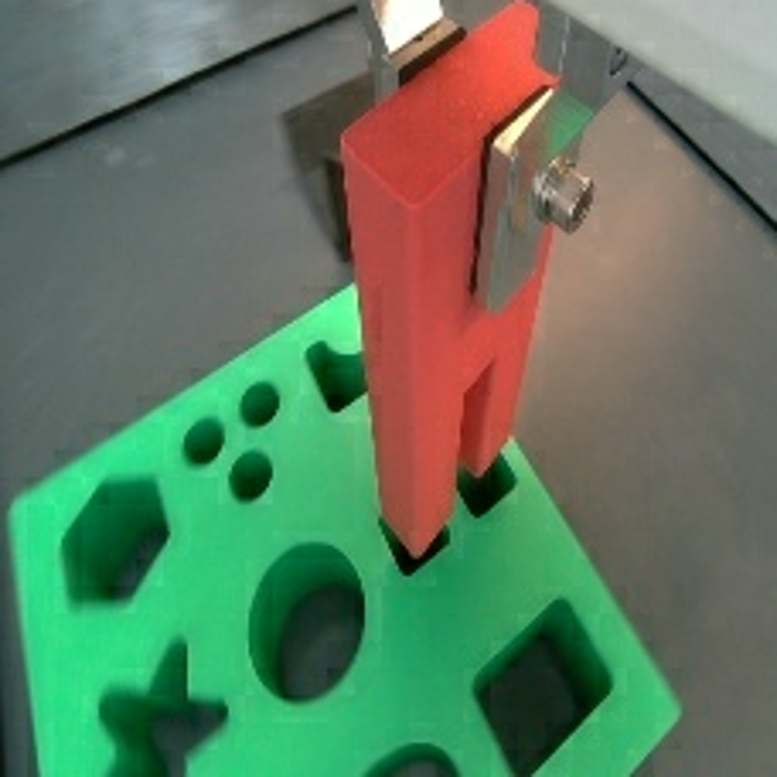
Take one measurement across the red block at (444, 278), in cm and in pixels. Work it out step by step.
True span: about 14.3 cm
Endpoints: (439, 527), (449, 56)
Span in pixels = sqrt((449 - 439)^2 + (527 - 56)^2) = 471 px
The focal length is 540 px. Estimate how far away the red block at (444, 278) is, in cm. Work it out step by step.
Depth = focal length * true span / span in pixels = 540 * 14.3 / 471 = 16.4 cm
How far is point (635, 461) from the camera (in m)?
0.32
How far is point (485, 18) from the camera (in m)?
0.53
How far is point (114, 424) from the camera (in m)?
0.34
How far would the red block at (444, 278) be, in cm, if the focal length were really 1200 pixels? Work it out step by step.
Depth = focal length * true span / span in pixels = 1200 * 14.3 / 471 = 36.4 cm
